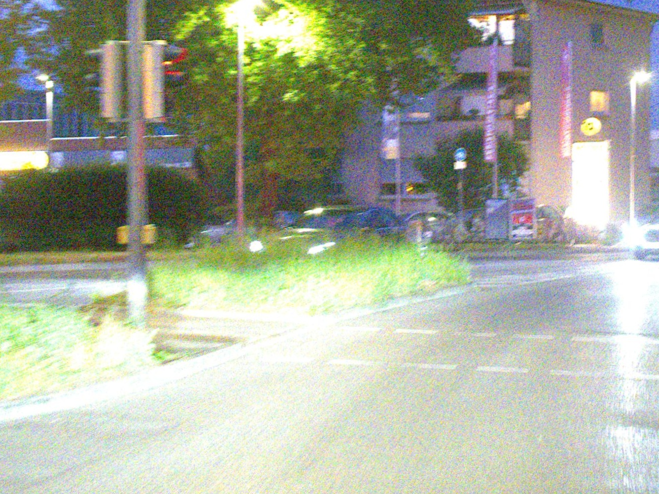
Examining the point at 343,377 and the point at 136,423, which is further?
the point at 343,377

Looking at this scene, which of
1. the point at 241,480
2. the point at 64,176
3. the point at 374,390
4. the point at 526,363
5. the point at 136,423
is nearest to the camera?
the point at 241,480

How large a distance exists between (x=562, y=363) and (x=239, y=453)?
21.5 feet

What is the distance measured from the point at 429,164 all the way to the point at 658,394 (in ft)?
196

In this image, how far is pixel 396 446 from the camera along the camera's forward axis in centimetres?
1077

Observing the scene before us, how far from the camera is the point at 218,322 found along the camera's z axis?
61.5ft

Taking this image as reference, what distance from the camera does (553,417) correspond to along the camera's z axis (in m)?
12.5

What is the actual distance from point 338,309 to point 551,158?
50070 millimetres

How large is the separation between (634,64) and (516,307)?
5443 centimetres

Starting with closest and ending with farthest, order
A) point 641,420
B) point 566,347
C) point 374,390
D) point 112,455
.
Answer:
point 112,455 → point 641,420 → point 374,390 → point 566,347

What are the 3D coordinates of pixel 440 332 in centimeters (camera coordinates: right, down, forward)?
(122, 94, 1919)

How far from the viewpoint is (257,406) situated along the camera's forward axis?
1239 cm

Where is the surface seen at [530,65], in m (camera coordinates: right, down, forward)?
(8.16, -7.35, 70.60)

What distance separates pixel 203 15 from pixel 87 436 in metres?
30.7

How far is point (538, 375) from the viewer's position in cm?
1513

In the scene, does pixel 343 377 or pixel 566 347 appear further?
pixel 566 347

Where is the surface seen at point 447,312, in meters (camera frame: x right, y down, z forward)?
(1.51, 0.83, 22.15)

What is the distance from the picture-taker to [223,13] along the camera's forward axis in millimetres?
40931

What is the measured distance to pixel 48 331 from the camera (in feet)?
42.9

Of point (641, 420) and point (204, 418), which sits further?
point (641, 420)

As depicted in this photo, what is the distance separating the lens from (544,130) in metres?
70.2

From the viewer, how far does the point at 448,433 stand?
11.3 m

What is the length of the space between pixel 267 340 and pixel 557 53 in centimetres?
5461
